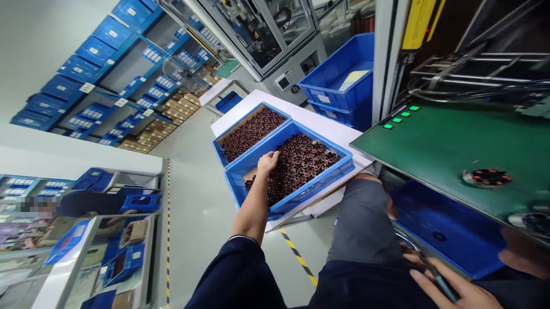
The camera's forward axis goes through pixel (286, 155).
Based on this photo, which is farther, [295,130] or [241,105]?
[241,105]

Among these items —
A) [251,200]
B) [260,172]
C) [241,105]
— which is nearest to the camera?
[251,200]

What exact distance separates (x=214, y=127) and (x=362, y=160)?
136.8 cm

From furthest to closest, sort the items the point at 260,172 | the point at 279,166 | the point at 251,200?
1. the point at 279,166
2. the point at 260,172
3. the point at 251,200

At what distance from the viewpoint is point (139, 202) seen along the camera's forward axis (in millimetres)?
2772

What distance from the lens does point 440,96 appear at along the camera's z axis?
0.418 metres

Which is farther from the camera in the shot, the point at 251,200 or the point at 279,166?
the point at 279,166

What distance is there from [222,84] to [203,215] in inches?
94.18

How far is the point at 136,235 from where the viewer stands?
7.164ft

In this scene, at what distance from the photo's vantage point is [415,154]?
1.330ft

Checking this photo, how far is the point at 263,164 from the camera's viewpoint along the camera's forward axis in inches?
21.15

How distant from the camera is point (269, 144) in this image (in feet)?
2.099

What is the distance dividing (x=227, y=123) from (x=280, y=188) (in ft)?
3.692

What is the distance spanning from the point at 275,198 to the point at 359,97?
0.735 metres

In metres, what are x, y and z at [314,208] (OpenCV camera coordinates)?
(0.222, 0.564, 1.077)

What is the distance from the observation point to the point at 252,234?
36.6cm

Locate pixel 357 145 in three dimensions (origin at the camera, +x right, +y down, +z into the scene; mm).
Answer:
(252, -51, 477)

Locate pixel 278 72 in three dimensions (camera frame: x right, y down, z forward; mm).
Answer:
(-72, -1052, 1274)

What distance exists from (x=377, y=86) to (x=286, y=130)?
0.377 m

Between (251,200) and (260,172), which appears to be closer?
(251,200)

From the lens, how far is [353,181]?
52.7cm

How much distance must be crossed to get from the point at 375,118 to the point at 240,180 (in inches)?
29.37

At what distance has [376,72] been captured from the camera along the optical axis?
1.263ft
